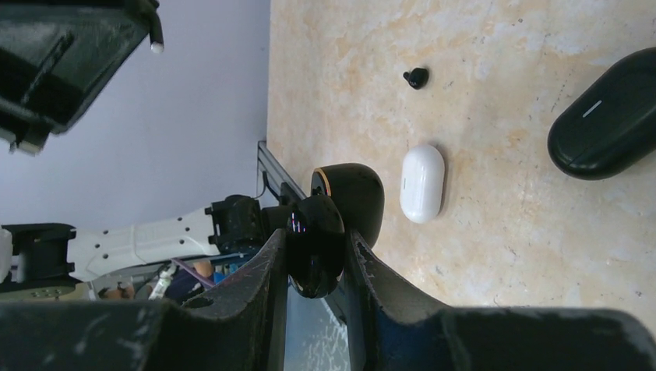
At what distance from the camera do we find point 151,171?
75.3 centimetres

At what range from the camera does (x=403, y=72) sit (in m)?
0.316

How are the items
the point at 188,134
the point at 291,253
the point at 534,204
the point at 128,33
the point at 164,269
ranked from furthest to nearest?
the point at 164,269, the point at 188,134, the point at 534,204, the point at 128,33, the point at 291,253

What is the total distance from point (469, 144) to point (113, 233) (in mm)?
481

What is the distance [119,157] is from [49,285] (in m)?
0.348

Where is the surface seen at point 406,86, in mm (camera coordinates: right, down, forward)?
(73, -92, 313)

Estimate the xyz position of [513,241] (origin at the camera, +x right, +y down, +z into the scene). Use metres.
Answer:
(0.125, 0.038, 0.227)

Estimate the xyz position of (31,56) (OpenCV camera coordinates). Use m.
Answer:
(-0.145, -0.063, 0.163)

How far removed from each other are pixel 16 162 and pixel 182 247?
0.436m

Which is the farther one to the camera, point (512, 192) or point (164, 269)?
point (164, 269)

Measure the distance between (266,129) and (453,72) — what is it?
62.1 centimetres

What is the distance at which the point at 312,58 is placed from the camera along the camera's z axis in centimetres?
50.1

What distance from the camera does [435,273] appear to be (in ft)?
0.985

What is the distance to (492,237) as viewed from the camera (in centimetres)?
24.2

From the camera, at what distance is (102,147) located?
0.692 m

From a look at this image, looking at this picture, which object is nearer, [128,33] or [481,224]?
[128,33]

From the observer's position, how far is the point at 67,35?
15.8 cm

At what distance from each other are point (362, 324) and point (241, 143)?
2.538ft

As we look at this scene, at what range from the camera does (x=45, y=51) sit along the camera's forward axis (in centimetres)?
16.3

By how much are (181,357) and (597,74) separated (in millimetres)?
221

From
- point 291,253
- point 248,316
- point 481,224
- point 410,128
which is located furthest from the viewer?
point 410,128

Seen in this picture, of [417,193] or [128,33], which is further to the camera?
[417,193]

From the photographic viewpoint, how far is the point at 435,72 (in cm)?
27.9
